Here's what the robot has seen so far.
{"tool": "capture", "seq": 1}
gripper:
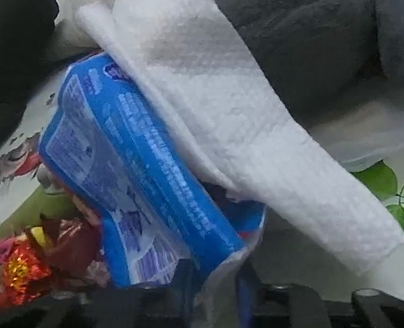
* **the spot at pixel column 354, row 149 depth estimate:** 24.4 centimetres
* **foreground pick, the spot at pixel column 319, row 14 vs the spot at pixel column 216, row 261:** The spot at pixel column 216, row 261
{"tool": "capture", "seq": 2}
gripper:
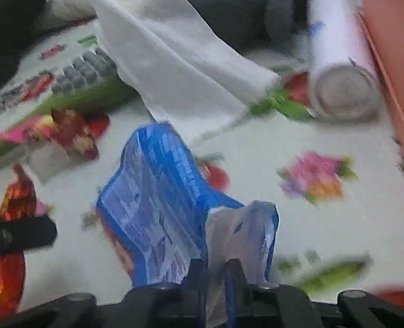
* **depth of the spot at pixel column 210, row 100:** 36.5 centimetres
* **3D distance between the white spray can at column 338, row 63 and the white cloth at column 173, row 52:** 14.9 centimetres
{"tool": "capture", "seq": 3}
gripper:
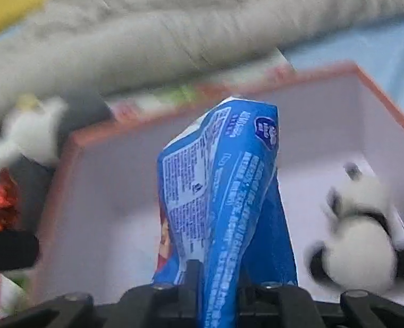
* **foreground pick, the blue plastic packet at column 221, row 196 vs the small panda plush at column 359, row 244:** The blue plastic packet
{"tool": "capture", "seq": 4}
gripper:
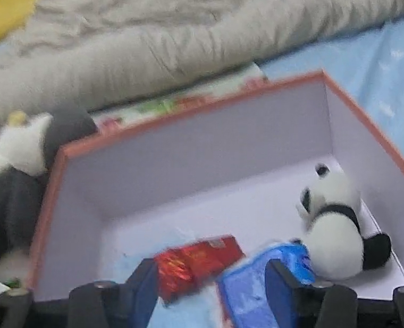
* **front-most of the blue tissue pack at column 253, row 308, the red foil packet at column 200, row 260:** The blue tissue pack
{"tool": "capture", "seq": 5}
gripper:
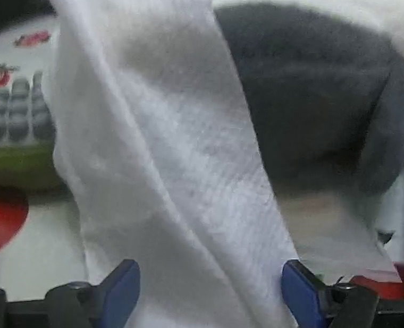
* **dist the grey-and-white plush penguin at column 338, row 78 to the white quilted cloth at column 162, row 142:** 9.9 centimetres
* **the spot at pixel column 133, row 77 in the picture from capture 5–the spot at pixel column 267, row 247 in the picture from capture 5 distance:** 9.2 centimetres
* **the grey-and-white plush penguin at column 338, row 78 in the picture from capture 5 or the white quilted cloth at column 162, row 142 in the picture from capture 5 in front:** The white quilted cloth
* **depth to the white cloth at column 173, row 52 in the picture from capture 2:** 35.5 centimetres
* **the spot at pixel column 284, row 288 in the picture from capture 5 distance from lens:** 14.2 centimetres
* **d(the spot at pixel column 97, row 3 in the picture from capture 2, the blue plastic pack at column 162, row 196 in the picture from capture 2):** 28.2 centimetres
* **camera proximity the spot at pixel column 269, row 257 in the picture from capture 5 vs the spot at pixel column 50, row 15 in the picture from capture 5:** The spot at pixel column 269, row 257 in the picture from capture 5
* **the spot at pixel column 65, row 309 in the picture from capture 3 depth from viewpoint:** 8.8 centimetres
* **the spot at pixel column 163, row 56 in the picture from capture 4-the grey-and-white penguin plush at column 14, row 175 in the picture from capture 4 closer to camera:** The grey-and-white penguin plush at column 14, row 175 in the picture from capture 4
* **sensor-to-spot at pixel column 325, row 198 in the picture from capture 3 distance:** 40.4 centimetres
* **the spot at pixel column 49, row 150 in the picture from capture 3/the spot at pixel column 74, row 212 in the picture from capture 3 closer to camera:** The spot at pixel column 74, row 212 in the picture from capture 3
